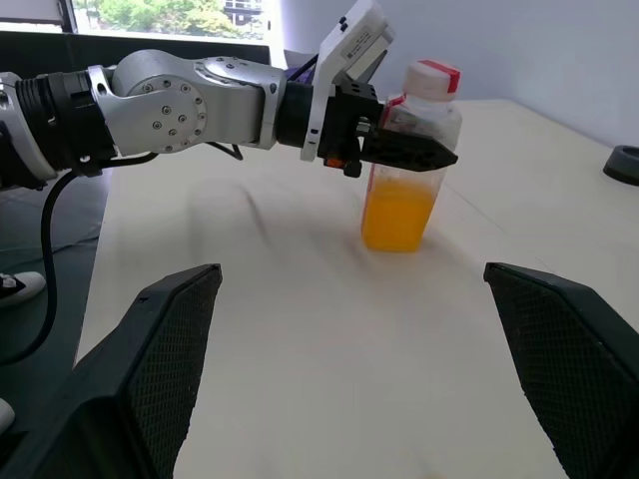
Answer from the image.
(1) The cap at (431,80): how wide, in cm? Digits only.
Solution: 4
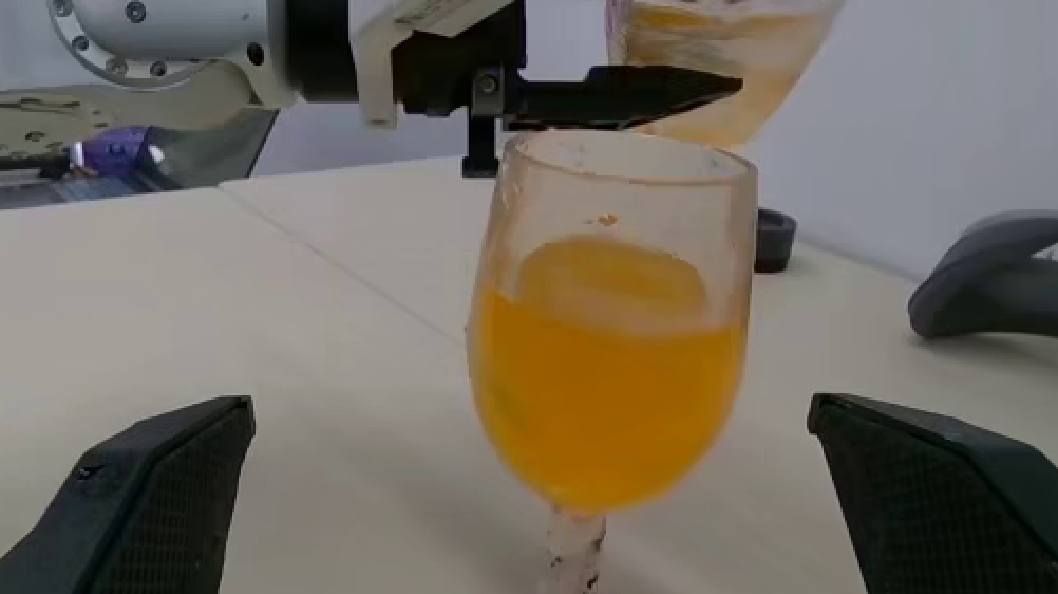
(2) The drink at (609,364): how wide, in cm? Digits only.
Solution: 6
